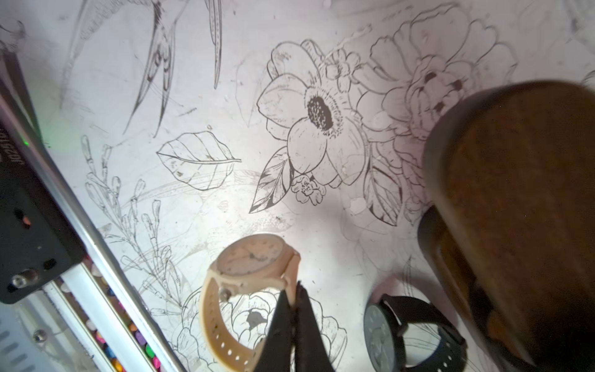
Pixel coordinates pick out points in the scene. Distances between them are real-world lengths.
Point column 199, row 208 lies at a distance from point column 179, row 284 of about 60 mm.
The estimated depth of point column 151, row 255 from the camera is 161 mm.
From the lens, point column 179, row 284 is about 163 mm away.
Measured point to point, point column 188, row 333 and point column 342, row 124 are 193 mm apart.
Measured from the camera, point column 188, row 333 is 168 mm away.
